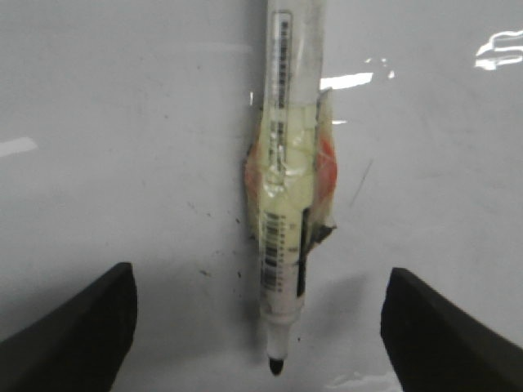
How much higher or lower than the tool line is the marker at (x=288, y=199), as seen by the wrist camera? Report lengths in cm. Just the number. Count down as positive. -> -2.9
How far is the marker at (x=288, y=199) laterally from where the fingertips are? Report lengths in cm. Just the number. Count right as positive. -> +0.7
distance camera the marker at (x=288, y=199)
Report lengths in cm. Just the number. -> 10.6
